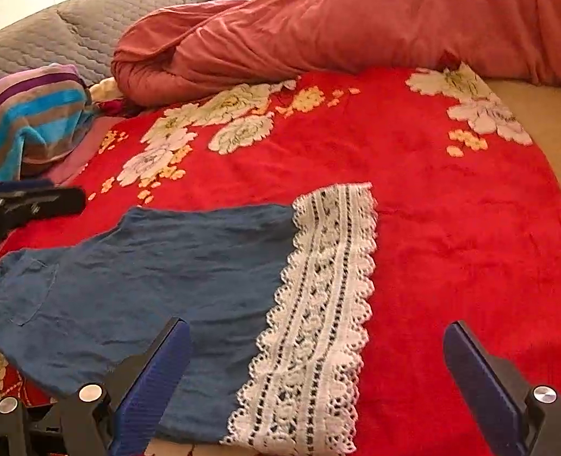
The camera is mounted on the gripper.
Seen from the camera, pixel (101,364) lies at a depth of 22 cm.
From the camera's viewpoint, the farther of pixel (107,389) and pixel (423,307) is pixel (423,307).
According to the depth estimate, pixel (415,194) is 27 cm from the camera.
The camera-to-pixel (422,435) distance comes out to 13 cm.
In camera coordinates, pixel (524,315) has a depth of 15 cm.
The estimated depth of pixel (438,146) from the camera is 31 cm.
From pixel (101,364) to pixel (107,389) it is 19 cm.
